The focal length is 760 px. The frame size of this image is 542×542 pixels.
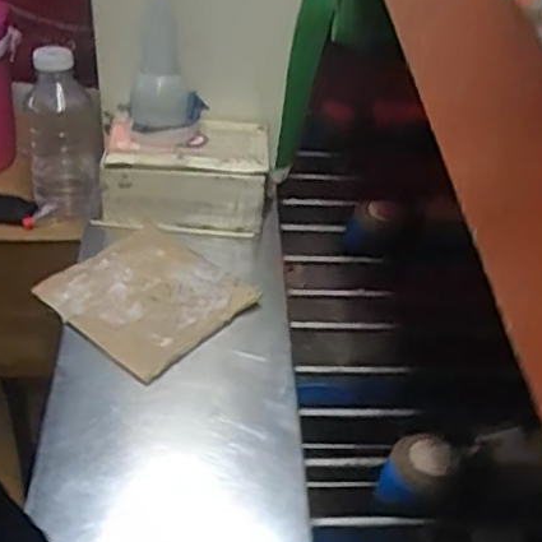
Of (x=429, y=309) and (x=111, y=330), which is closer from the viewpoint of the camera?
(x=111, y=330)

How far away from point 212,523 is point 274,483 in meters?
0.067

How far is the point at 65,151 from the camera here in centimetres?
108.0

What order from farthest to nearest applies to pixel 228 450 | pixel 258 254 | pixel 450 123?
pixel 258 254 → pixel 450 123 → pixel 228 450

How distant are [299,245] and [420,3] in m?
0.545

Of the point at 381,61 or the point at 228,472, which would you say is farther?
the point at 381,61

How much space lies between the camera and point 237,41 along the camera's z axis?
43.33 inches

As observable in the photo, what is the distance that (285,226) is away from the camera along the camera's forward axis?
1.046 m

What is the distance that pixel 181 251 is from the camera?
2.955ft

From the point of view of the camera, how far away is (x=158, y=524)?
2.071ft

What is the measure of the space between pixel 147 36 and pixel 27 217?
0.338m

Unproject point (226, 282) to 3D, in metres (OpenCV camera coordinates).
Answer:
(-0.051, 0.014, 0.864)

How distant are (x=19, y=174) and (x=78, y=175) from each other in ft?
0.620

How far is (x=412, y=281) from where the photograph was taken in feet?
3.091

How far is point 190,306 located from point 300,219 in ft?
0.896

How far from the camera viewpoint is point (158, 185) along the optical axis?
88.7 centimetres

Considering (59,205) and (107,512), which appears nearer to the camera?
(107,512)

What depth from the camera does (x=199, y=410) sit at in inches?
28.67

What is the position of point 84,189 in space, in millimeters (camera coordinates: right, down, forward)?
(-265, -115, 1094)

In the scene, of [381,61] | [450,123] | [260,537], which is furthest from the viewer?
[381,61]

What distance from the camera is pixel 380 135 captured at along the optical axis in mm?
1205

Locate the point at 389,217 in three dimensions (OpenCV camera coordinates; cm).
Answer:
(15.3, -6.8, 97.6)

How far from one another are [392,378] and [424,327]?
9.4 cm
